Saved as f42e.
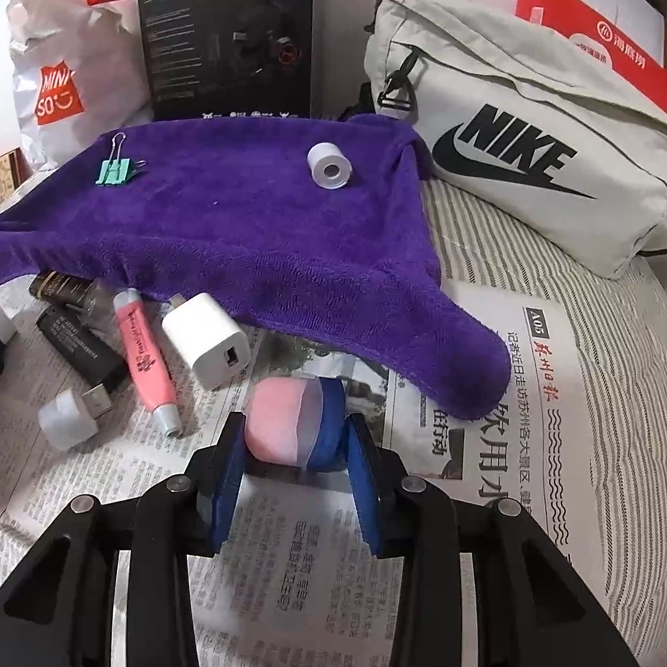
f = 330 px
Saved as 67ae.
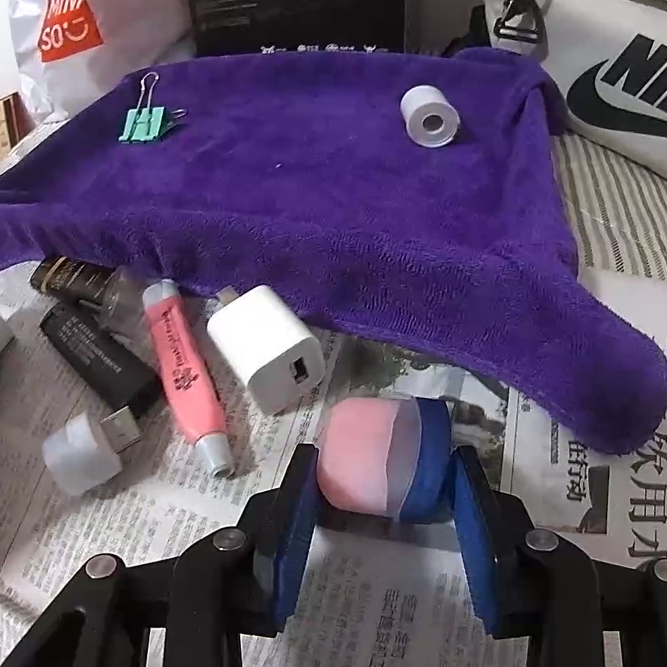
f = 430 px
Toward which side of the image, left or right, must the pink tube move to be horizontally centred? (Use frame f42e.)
right
